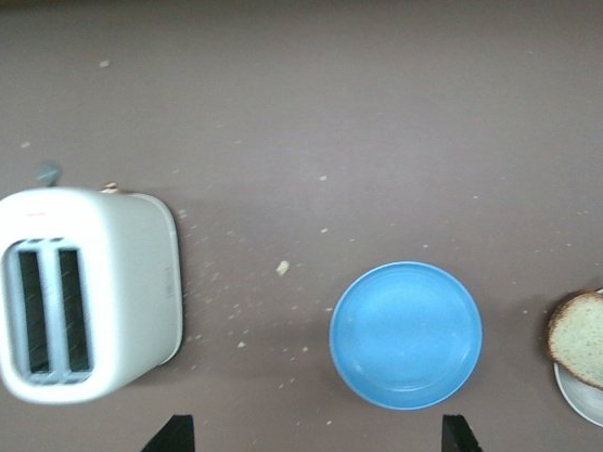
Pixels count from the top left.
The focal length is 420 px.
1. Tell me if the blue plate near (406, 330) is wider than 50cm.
No
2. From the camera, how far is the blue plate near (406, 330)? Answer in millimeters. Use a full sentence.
From the viewpoint of this photo, the blue plate near (406, 330) is 573mm away.
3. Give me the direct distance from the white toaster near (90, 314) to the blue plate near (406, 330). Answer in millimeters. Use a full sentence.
Measured point to point, the white toaster near (90, 314) and the blue plate near (406, 330) are 374mm apart.
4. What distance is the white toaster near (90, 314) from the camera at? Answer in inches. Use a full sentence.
In camera coordinates, the white toaster near (90, 314) has a depth of 16.5in.
